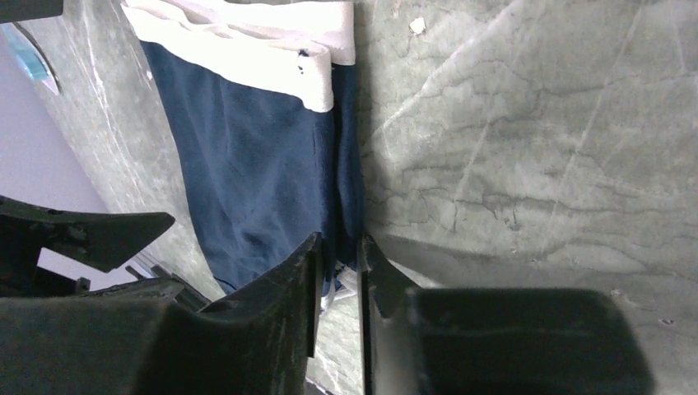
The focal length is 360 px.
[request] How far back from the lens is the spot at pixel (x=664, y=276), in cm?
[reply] 8.1 centimeters
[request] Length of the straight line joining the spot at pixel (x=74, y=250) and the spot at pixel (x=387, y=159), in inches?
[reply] 11.2 inches
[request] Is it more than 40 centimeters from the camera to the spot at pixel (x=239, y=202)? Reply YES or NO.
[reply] NO
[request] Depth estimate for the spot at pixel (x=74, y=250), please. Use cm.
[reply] 27.8 centimeters
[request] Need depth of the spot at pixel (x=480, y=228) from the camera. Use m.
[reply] 0.110 meters
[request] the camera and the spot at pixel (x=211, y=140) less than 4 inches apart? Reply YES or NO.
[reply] NO
